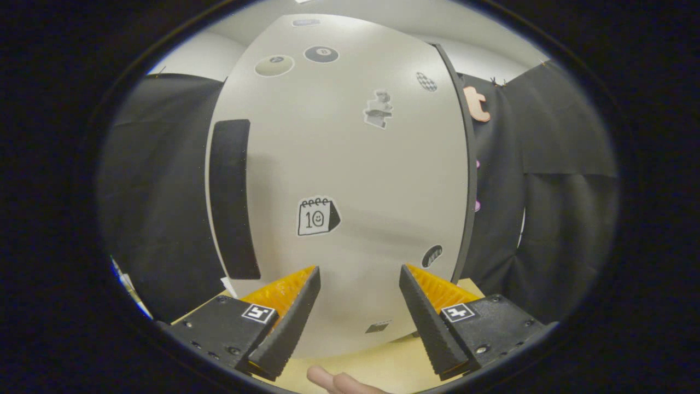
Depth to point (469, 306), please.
67 mm
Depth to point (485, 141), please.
670 mm
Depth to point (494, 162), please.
681 mm
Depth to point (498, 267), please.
749 mm
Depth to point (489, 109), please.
630 mm
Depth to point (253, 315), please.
62 mm
